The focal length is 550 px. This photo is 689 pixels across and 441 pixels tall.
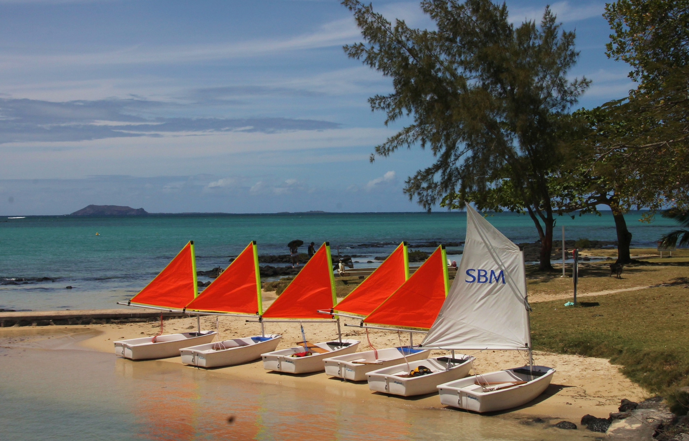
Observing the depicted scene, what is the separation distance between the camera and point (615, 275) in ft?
78.7

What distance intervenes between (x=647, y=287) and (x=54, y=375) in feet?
63.4

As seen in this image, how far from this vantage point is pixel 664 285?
19922mm

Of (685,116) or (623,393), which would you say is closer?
(623,393)

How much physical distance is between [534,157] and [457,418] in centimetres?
1791

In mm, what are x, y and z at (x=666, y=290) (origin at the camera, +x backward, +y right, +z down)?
(-18422, 10803, 2350)

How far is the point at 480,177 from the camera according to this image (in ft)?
82.9

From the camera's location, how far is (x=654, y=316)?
14602mm

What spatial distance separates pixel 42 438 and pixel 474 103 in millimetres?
20166

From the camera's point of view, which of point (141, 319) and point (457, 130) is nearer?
point (141, 319)

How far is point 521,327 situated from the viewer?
11.4 metres

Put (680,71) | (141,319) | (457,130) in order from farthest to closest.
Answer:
(457,130) > (141,319) > (680,71)

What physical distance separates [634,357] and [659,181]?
6.49m

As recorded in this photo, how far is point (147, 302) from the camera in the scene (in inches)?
659

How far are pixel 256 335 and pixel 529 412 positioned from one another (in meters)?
10.1

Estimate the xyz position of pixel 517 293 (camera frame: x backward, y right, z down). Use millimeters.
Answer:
(-11398, 3590, 1513)

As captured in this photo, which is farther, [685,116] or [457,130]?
[457,130]

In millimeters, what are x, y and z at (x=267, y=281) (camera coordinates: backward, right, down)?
(-33406, -4683, 3739)

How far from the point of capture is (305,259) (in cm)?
4875

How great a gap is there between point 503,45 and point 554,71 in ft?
8.54

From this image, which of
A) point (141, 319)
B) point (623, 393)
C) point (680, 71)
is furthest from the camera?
point (141, 319)

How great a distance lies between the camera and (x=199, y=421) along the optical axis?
1063cm

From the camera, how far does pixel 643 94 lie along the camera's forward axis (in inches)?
674
